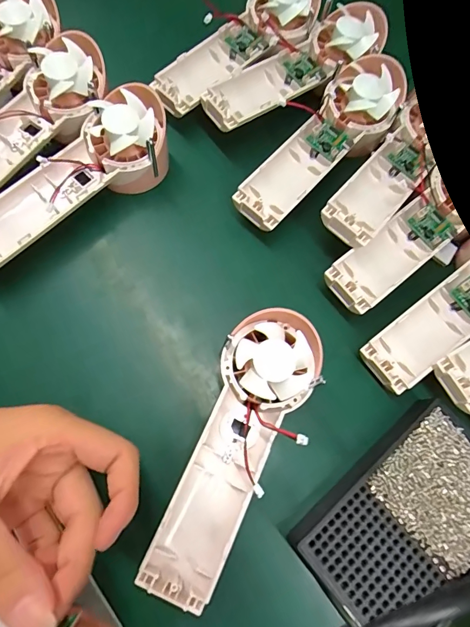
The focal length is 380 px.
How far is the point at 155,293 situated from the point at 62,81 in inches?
6.76

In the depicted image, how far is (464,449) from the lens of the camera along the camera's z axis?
0.823ft

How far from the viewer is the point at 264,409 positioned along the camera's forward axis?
0.804ft

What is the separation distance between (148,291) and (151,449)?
0.114 m

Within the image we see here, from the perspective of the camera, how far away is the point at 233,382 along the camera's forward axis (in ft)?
0.816

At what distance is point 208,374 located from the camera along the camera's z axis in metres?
0.276

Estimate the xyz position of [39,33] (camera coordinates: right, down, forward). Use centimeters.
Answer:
(-15.8, -22.6, 30.8)

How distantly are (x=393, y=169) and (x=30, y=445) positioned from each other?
315 millimetres

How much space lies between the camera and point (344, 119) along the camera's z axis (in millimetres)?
324

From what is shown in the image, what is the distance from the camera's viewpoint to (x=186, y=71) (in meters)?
0.331

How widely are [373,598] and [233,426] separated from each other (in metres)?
0.131

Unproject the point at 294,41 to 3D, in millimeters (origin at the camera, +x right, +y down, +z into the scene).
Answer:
(53, -243, 342)

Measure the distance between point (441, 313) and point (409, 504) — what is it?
137 millimetres

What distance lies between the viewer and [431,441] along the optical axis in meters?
0.251

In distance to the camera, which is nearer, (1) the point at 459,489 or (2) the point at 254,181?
(1) the point at 459,489

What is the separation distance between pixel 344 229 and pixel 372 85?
134 millimetres

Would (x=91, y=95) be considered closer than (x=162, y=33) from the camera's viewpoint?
Yes

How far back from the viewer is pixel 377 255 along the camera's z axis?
29.8 cm

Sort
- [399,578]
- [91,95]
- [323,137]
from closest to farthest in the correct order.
[399,578]
[91,95]
[323,137]

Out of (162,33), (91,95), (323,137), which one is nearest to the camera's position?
(91,95)

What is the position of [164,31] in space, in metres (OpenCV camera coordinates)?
(-0.098, -0.393, 0.533)

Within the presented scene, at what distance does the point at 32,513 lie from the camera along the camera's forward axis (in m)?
0.207
